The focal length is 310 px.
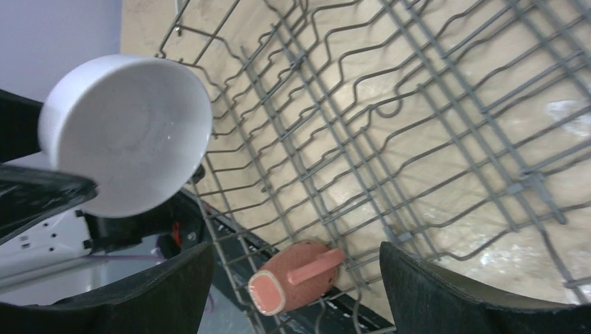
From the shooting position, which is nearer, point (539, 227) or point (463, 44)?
point (539, 227)

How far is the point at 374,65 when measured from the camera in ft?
1.032

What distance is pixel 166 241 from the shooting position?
0.586m

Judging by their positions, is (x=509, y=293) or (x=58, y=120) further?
(x=58, y=120)

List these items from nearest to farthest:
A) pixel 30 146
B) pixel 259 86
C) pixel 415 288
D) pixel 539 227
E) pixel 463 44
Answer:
1. pixel 415 288
2. pixel 30 146
3. pixel 539 227
4. pixel 463 44
5. pixel 259 86

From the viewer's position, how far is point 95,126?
189 mm

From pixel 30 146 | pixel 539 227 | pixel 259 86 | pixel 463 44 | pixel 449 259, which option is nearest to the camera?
pixel 30 146

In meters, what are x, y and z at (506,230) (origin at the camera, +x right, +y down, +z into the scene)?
(0.176, 0.053, 0.253)

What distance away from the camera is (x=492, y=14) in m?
0.247

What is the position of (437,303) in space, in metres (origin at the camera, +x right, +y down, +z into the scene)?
(0.039, 0.038, 0.084)

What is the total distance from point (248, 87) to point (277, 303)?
0.912 feet

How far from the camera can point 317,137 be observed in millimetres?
365

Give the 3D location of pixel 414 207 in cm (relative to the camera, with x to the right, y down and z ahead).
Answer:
(11.7, 4.0, 30.1)

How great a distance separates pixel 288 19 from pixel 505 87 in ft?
0.814

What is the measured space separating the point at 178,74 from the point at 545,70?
26.4 cm

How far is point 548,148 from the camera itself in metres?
0.232

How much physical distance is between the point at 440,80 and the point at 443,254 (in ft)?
0.526

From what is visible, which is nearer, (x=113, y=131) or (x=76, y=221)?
(x=113, y=131)

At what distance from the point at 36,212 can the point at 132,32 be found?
0.575m

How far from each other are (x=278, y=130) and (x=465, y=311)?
1.134 ft

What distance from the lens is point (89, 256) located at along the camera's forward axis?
1.497 ft

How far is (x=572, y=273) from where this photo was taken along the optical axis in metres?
0.230

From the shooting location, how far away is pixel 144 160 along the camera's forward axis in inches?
9.00
